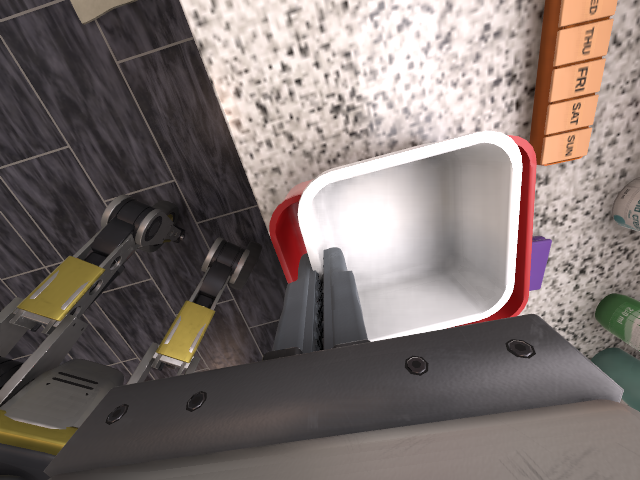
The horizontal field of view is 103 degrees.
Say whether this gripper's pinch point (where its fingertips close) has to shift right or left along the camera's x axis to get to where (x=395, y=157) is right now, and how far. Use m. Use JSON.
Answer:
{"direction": "right", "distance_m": 0.030}

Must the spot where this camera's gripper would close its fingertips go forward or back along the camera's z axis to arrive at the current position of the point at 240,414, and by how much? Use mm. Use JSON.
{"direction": "back", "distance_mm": 98}

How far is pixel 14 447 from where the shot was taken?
0.342 metres

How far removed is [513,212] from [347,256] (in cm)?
9.6

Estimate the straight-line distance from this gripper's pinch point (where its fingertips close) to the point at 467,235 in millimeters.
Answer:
92

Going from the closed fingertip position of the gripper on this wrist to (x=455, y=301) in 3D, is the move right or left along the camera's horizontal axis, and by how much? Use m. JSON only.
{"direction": "right", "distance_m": 0.081}

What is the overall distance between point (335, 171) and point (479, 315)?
118 millimetres

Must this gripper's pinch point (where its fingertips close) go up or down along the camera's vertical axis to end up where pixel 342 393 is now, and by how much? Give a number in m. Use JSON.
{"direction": "down", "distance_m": 0.017}

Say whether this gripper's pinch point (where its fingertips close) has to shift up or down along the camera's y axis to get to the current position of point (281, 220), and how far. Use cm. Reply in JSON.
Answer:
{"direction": "up", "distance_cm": 3.2}

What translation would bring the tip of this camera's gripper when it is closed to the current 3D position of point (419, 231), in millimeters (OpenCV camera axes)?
(66, -20, 24)

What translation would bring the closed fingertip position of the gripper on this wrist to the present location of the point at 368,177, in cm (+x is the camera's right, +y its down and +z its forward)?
(2.8, -5.4, 0.7)

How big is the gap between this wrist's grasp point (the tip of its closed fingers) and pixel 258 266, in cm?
108.8

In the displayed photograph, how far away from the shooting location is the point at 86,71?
0.872m

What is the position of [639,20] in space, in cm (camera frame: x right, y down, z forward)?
(29.2, -20.1, 23.3)

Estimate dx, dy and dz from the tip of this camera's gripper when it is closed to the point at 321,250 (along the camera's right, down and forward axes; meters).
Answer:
(-0.002, -0.009, -0.011)

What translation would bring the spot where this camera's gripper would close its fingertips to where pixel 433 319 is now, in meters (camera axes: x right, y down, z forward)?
(0.064, 0.032, -0.001)

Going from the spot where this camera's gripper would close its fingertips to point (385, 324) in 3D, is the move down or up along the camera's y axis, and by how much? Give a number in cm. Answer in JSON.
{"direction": "down", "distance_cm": 3.7}

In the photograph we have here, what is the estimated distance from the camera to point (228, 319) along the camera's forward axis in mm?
1299

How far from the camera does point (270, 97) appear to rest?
0.239 metres

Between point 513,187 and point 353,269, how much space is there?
10.3cm
